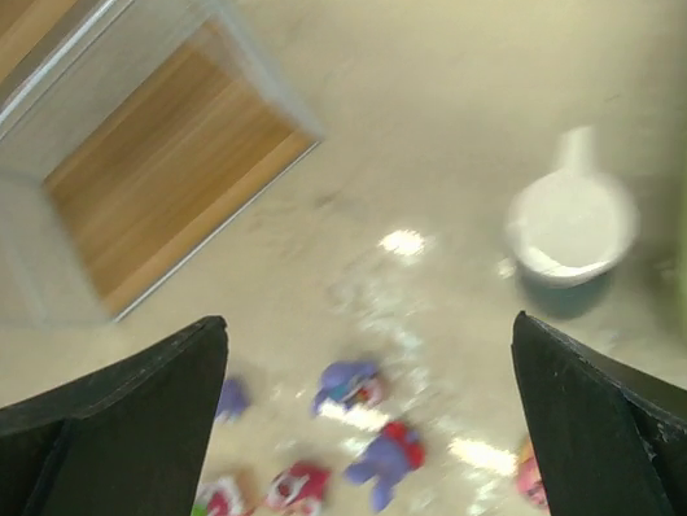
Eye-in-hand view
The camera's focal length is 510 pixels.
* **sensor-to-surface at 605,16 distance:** 410 mm
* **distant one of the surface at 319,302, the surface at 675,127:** The surface at 319,302
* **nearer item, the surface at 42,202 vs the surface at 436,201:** The surface at 436,201
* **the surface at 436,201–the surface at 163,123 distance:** 305 mm
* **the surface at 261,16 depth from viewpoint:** 532 mm
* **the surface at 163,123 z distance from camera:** 550 mm
